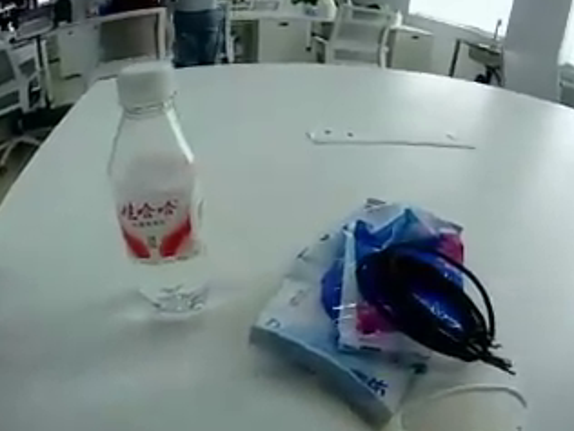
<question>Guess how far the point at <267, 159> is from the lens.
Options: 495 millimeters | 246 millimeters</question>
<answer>495 millimeters</answer>
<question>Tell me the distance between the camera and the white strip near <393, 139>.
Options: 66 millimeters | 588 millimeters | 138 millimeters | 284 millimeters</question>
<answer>588 millimeters</answer>
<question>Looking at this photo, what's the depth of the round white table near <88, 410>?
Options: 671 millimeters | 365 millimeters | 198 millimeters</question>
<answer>198 millimeters</answer>
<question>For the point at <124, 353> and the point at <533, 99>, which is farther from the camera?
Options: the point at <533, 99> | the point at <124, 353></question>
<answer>the point at <533, 99></answer>
